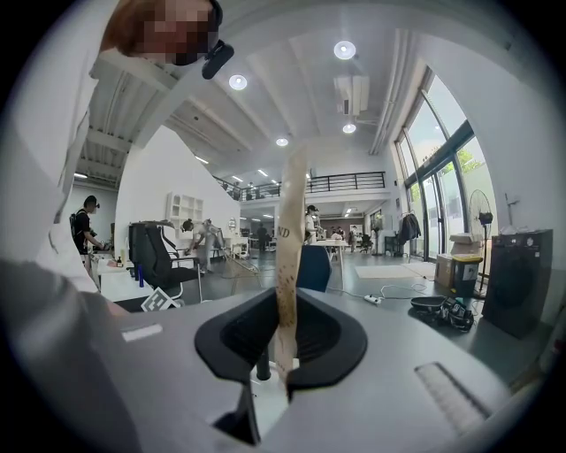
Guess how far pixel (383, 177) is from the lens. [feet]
It's roughly 16.9 ft from the lens.
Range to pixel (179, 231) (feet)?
Around 9.4 ft.
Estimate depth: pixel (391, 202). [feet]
About 15.5 ft.
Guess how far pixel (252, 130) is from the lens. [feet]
19.2 ft, roughly.
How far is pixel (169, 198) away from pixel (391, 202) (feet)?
My estimate is 25.3 ft.
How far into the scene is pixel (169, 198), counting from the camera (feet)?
9.0 ft from the camera.
